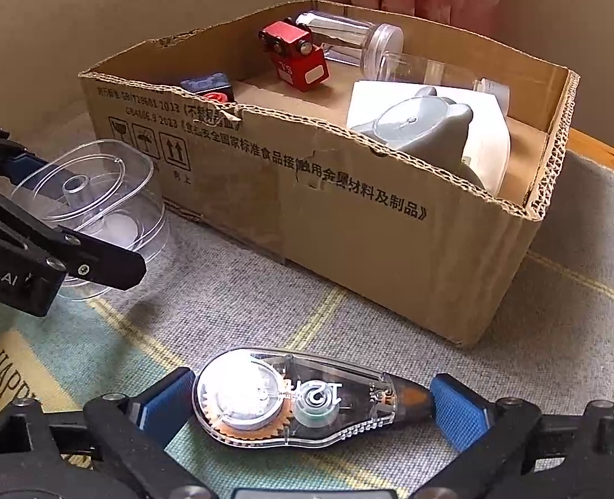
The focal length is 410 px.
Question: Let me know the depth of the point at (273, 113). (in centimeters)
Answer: 15.3 cm

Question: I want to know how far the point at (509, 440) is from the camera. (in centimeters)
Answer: 6.9 cm

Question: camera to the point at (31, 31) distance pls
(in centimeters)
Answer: 29.1 cm

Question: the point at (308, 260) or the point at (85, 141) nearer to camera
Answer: The point at (308, 260)

